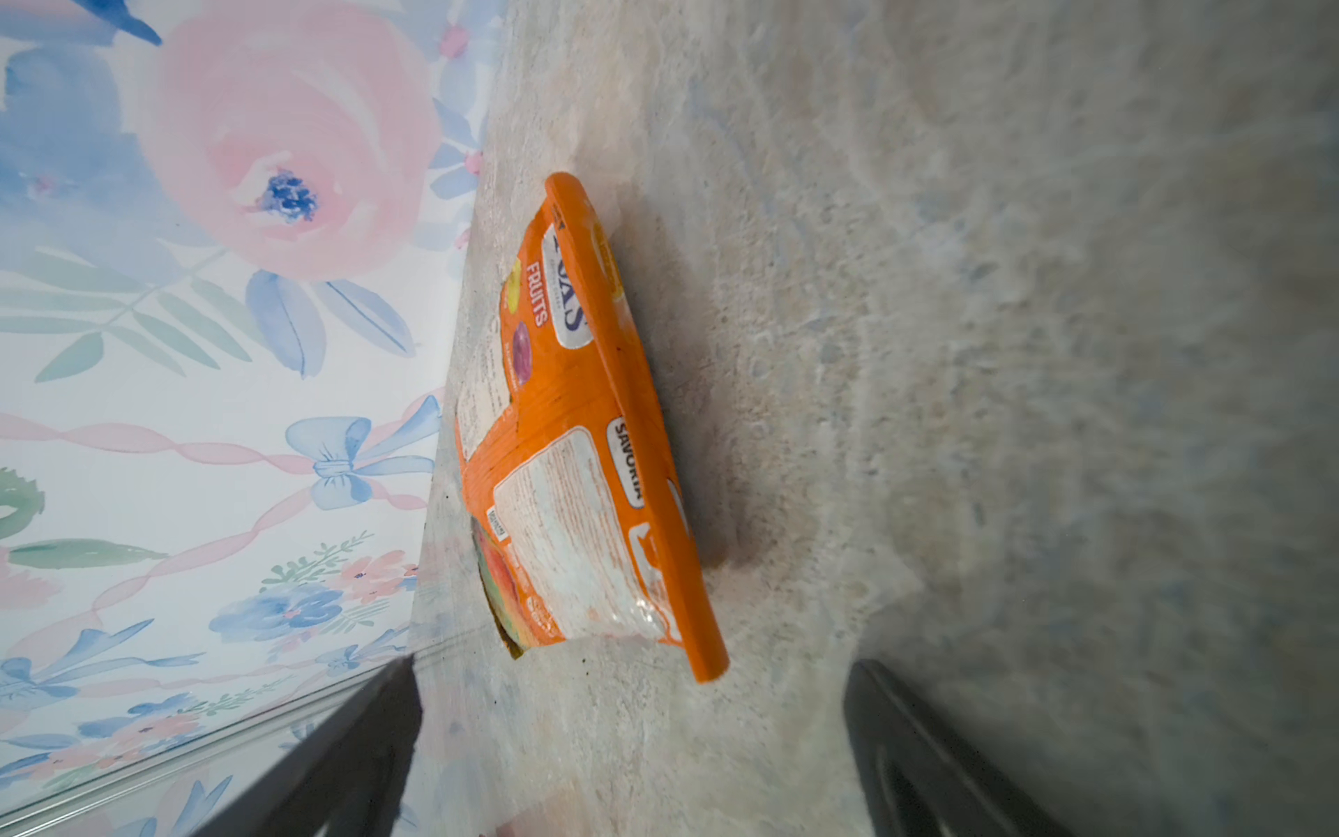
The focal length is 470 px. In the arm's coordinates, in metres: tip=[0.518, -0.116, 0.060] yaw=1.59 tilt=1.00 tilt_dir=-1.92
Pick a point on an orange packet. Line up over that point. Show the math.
Orange packet: pixel (579, 434)
Where the gripper would land: (697, 651)
Error right in the picture ≈ -0.040 m
Error up in the picture ≈ 0.041 m
Picture right, in the arm's axes = (cos(yaw), sin(yaw)) = (cos(1.59), sin(1.59)) = (-0.019, 1.000)
Picture up, in the arm's axes = (-sin(yaw), cos(yaw)) = (-1.000, -0.019)
Move = error right × picture right + error up × picture up = -0.040 × (-0.019, 1.000) + 0.041 × (-1.000, -0.019) = (-0.040, -0.041) m
Goal = tip + move = (0.518, -0.116) + (-0.040, -0.041) = (0.478, -0.157) m
Length of the move = √((-0.040)² + (-0.041)²) = 0.057 m
Lined up before the move (within 0.02 m)? 0.057 ≥ 0.02, so no
